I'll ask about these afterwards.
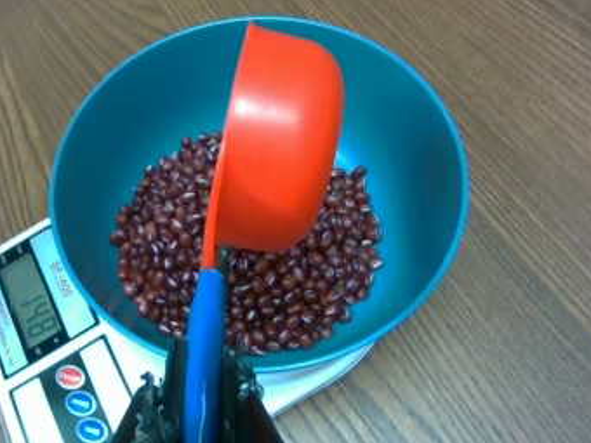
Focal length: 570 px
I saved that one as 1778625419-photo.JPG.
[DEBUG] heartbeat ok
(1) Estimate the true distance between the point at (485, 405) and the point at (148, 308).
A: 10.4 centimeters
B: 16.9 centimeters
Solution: B: 16.9 centimeters
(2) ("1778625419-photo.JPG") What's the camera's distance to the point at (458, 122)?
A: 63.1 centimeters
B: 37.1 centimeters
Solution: B: 37.1 centimeters
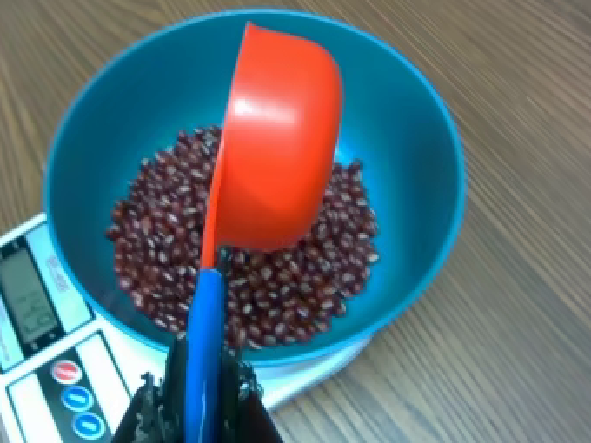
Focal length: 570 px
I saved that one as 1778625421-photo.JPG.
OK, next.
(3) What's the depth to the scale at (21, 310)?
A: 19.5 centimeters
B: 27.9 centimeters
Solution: B: 27.9 centimeters
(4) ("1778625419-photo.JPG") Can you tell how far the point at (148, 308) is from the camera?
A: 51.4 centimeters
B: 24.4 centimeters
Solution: B: 24.4 centimeters
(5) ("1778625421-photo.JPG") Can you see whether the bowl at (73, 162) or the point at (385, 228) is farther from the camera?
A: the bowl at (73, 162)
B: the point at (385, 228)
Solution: B: the point at (385, 228)
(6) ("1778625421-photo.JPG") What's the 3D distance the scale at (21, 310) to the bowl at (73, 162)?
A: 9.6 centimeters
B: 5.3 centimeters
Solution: A: 9.6 centimeters
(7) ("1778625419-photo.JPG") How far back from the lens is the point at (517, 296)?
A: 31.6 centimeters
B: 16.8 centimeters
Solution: A: 31.6 centimeters
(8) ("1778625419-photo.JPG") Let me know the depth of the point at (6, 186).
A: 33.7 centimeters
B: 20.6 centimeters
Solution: A: 33.7 centimeters
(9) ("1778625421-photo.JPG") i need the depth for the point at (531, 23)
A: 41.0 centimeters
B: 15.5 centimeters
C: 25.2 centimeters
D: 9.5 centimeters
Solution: A: 41.0 centimeters
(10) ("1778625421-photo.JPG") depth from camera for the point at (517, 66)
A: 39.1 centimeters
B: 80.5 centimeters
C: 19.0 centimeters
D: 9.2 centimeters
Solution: A: 39.1 centimeters
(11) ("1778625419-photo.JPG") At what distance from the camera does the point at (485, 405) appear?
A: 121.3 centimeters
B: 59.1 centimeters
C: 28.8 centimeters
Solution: C: 28.8 centimeters
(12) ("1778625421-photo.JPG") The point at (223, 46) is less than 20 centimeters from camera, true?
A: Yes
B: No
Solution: B: No
